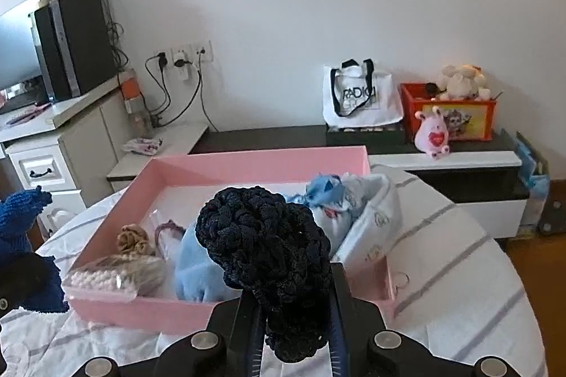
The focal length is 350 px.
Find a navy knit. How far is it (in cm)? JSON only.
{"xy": [269, 252], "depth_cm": 9.5}
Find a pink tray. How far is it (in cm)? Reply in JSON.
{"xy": [241, 164], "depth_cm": 46.6}
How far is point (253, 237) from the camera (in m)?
0.09
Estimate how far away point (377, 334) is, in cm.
7.8
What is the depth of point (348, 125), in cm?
131.2
